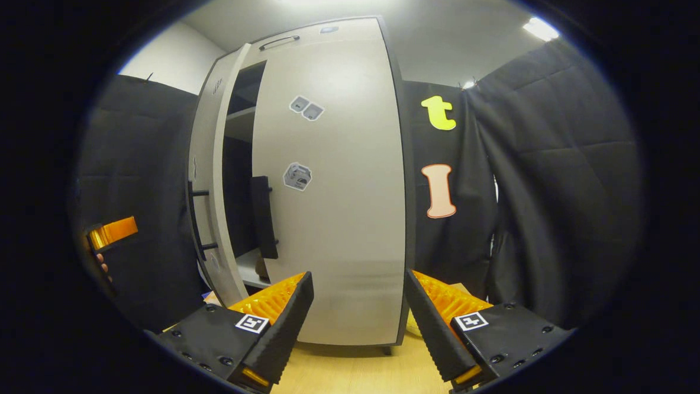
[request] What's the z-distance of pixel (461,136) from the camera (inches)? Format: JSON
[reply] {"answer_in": 35}
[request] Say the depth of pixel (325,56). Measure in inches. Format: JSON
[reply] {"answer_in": 10}
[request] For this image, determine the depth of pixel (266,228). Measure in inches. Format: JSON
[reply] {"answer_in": 10}
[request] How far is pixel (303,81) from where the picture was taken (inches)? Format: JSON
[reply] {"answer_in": 10}
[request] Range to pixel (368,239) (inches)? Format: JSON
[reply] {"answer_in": 11}
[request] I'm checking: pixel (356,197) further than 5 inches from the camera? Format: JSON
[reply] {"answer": true}
